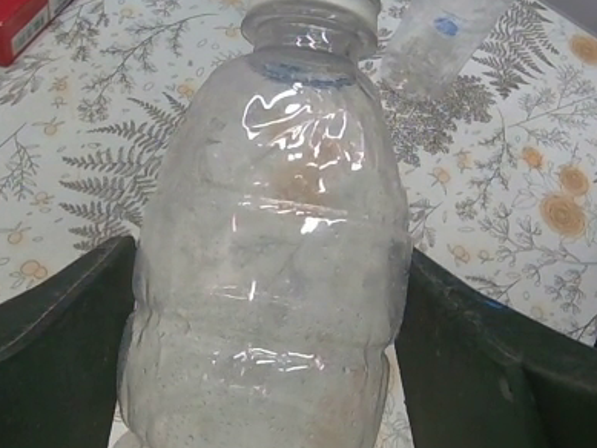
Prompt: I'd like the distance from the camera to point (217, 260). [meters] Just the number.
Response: 0.119

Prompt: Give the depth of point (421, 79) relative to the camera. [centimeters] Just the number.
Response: 51.0

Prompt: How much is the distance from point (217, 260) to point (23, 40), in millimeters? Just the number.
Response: 402

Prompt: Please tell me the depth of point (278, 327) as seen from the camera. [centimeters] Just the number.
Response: 11.7

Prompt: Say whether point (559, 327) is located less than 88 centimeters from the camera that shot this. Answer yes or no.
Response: yes

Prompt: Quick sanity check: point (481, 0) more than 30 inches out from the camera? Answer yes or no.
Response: no

